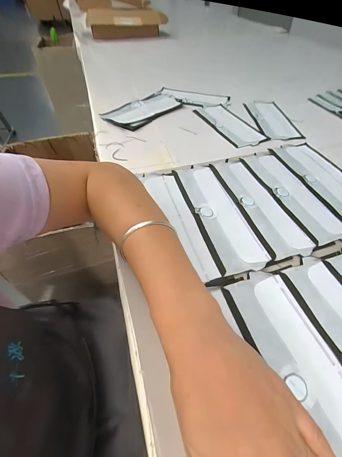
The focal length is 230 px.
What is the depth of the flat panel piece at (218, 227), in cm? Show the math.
Endpoints: (199, 166), (249, 270)
Actual size ≈ 18.7 cm
Apparent size = √((249 - 199)² + (270 - 166)²) = 115 px
Distance = focal length × actual size / apparent size = 230 × 18.7 / 115 = 37.4 cm
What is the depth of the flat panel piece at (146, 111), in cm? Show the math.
Endpoints: (99, 115), (182, 104)
Actual size ≈ 24.5 cm
Apparent size = √((182 - 99)² + (115 - 104)²) = 84 px
Distance = focal length × actual size / apparent size = 230 × 24.5 / 84 = 67.1 cm
